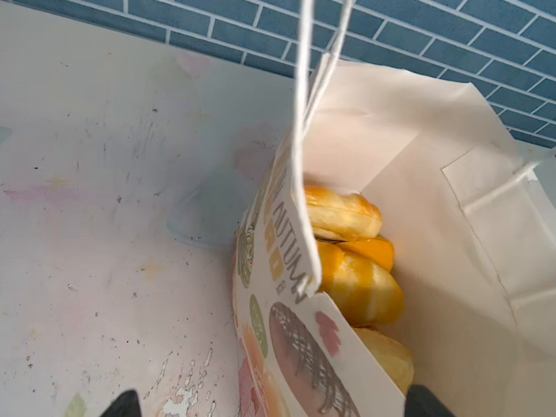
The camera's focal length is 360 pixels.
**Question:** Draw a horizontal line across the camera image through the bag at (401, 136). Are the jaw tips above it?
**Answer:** No.

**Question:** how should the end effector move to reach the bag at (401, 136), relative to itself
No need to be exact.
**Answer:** 0.10 m to the right, 0.00 m up and 0.20 m forward.

